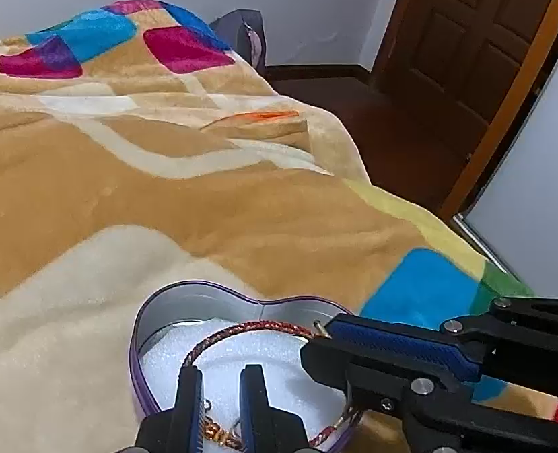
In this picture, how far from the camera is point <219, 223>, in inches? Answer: Depth: 9.7 inches.
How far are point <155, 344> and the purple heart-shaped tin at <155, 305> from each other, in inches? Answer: It's about 0.7 inches.
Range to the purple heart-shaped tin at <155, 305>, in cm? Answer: Approximately 16.6 centimetres.
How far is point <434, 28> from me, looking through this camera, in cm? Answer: Estimated at 170.8 centimetres.
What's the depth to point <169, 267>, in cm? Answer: Close to 21.5 centimetres.
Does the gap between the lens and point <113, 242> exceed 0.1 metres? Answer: yep
